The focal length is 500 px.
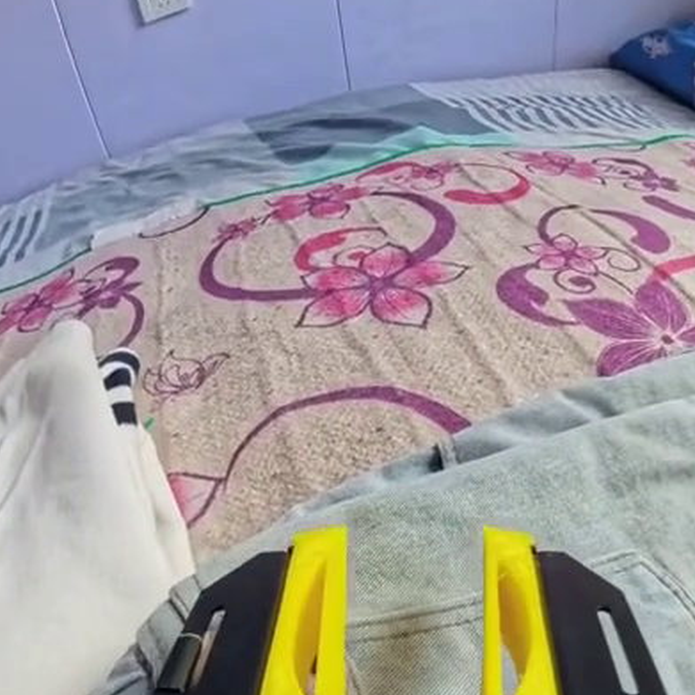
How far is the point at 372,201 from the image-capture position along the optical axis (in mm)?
689

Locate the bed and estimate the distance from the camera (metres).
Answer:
[413,251], 0.554 metres

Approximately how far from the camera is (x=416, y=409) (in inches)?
14.55

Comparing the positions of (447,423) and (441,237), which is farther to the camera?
(441,237)

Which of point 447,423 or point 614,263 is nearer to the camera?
point 447,423

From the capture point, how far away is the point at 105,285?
0.64 m

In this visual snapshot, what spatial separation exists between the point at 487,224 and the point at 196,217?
0.43 meters

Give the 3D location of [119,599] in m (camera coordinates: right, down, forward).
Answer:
(-0.122, 0.119, 0.222)

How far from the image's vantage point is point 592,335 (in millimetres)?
411

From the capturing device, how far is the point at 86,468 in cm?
27.9

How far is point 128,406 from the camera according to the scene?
0.33 metres

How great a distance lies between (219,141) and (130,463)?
102.6 cm

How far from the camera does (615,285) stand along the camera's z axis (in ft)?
1.52

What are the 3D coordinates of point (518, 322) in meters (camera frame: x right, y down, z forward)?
(0.147, -0.027, 0.432)

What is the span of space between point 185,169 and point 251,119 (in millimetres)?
318

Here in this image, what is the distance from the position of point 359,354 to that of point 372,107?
92.4 centimetres

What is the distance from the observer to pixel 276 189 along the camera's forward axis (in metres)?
0.81

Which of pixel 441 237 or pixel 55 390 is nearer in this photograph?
pixel 55 390
